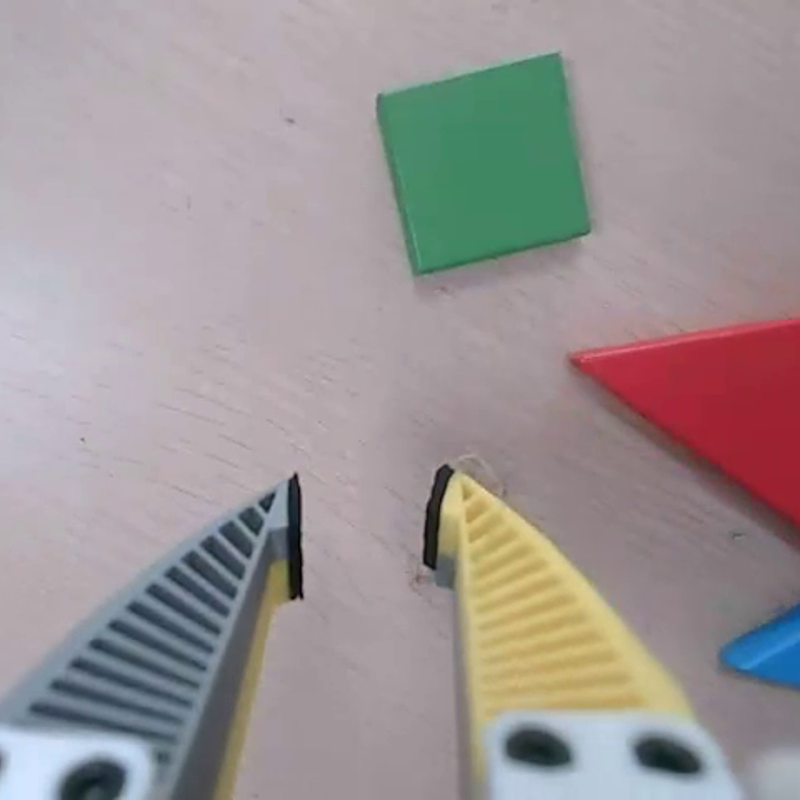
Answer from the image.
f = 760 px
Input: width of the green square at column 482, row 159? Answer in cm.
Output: about 3.7 cm
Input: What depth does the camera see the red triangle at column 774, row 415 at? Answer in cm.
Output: about 15.9 cm
